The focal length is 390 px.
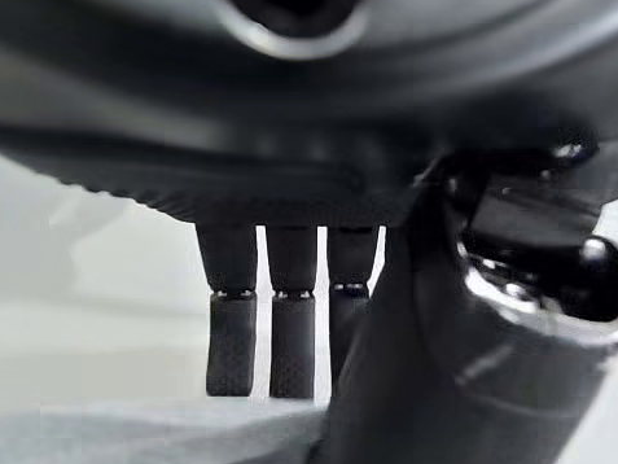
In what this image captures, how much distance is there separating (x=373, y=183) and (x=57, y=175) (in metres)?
0.057

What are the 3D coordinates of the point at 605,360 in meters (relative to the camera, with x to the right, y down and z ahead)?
(0.050, 0.022, 0.060)

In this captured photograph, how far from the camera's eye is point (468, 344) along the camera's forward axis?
0.190ft

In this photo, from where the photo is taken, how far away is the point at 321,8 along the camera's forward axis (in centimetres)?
5.2

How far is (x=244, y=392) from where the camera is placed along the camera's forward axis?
0.132m

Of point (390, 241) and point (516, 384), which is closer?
point (516, 384)

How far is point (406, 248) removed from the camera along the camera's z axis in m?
0.070

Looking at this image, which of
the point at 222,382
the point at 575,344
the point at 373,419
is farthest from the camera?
the point at 222,382

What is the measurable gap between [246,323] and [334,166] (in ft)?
0.303

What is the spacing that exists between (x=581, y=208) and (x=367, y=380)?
49 mm

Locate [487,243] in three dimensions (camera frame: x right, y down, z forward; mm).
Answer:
(31, 2, 66)

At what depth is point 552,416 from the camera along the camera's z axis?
2.36 inches

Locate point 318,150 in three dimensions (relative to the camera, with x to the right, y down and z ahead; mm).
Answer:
(2, -13, 63)

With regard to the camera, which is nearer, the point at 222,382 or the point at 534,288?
the point at 534,288

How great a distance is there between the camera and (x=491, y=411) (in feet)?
0.176

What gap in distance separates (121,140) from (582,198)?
0.243ft

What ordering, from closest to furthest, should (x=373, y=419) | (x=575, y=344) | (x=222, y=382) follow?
(x=575, y=344)
(x=373, y=419)
(x=222, y=382)

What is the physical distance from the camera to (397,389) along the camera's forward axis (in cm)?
6.7

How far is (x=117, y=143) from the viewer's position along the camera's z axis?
0.066 metres

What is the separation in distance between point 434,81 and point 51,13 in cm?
4.7

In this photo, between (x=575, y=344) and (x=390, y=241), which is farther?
(x=390, y=241)

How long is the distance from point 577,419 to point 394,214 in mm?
52

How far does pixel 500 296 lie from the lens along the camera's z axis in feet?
0.199
